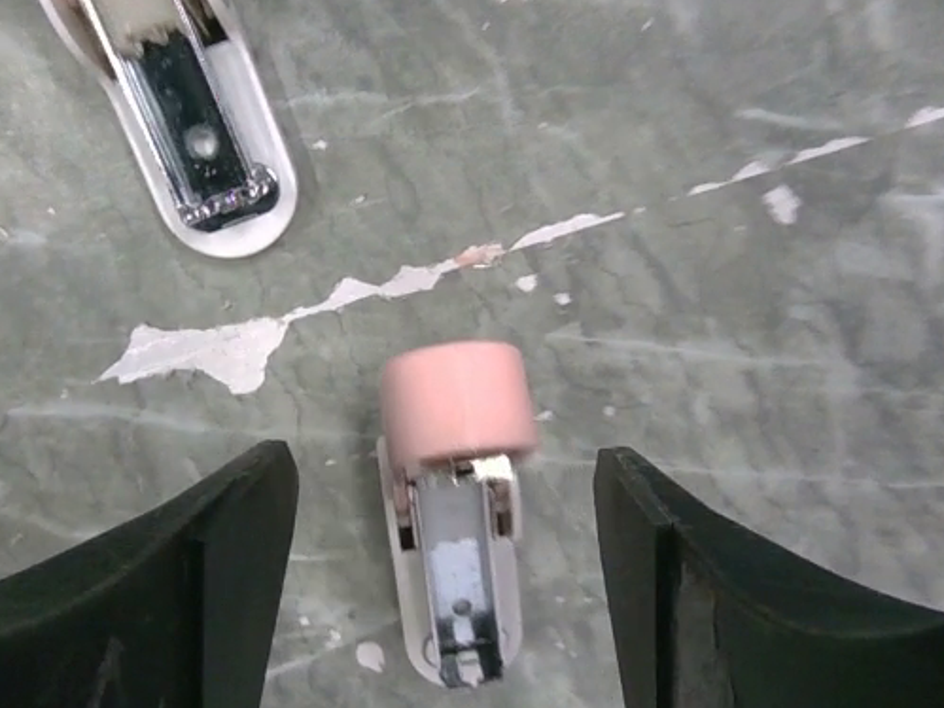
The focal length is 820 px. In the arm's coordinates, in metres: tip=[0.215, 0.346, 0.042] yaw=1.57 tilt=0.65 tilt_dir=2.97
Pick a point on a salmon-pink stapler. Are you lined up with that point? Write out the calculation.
Salmon-pink stapler: pixel (458, 438)
Where the gripper would land if it went straight down: (430, 406)
Offset right in the picture: about -0.001 m
Offset up in the picture: about 0.017 m (measured parallel to the ground, though from here the point appears below the landing spot)
Picture right, in the arm's axes = (cos(yaw), sin(yaw)) = (cos(1.57), sin(1.57)) = (0.001, 1.000)
Picture up, in the arm's axes = (-sin(yaw), cos(yaw)) = (-1.000, 0.001)
Move = offset right * picture right + offset up * picture up = -0.001 * (0.001, 1.000) + 0.017 * (-1.000, 0.001) = (-0.017, -0.001) m
New position = tip + move = (0.215, 0.346) + (-0.017, -0.001) = (0.198, 0.345) m
Length of the move = sqrt((-0.017)^2 + (-0.001)^2) = 0.017 m
Lined up (within 0.02 m)? 0.017 < 0.02, so yes
